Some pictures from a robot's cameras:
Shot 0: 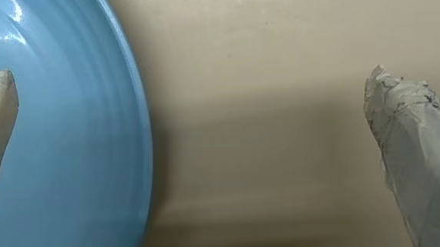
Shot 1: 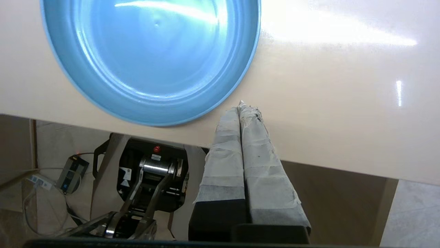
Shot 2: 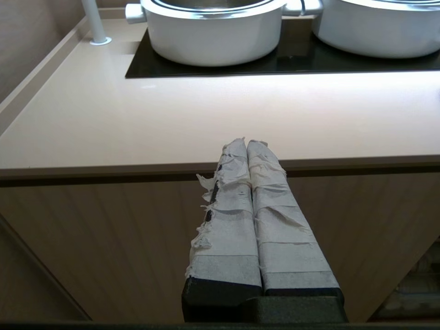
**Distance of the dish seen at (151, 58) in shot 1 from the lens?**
approximately 23.4 centimeters

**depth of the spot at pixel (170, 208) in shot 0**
approximately 19.6 centimeters

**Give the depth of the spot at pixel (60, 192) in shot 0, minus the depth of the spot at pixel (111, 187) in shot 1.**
-87.0 centimeters

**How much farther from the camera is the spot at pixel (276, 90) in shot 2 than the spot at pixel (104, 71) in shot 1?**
36.3 centimeters

